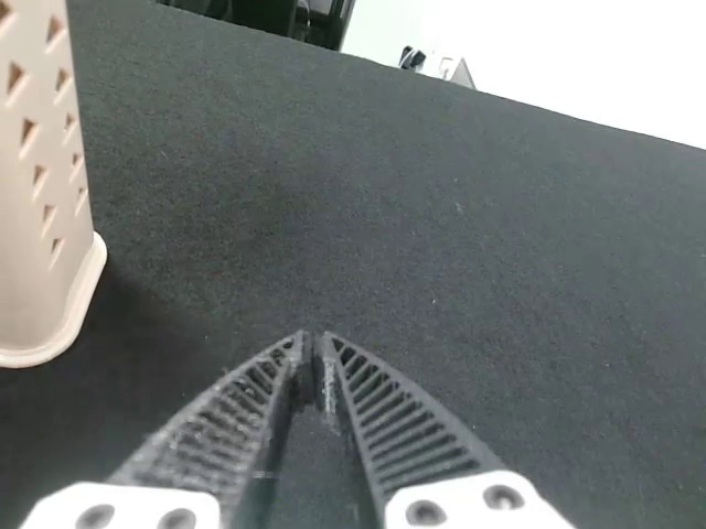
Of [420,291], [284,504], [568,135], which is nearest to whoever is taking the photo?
[284,504]

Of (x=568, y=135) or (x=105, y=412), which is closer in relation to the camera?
(x=105, y=412)

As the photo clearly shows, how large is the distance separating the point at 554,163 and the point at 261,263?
264 mm

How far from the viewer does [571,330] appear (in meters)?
0.280

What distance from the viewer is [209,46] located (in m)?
0.372

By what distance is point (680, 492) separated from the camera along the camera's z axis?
0.761 feet

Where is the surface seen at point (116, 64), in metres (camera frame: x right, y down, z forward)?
(-0.151, -0.127, 0.329)

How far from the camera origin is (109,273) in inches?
9.08

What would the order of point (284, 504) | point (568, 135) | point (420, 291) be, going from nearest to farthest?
point (284, 504) < point (420, 291) < point (568, 135)

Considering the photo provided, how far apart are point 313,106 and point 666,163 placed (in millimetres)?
332

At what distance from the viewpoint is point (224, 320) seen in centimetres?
23.0

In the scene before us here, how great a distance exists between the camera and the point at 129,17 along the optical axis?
1.205 ft

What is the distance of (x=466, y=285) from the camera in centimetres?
28.1

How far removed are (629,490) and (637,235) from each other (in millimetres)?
203

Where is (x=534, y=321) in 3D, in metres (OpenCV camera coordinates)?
(0.103, 0.034, 0.277)

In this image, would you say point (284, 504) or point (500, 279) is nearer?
point (284, 504)

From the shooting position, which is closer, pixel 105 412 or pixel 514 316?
pixel 105 412

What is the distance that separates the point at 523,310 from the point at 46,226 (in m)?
0.233

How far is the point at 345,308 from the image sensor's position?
0.251m

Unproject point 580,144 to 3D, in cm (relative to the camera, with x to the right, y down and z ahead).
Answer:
(20.1, -9.8, 43.4)

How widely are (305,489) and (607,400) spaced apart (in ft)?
0.529

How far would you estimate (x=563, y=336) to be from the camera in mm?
275

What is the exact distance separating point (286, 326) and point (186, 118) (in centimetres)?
16.0
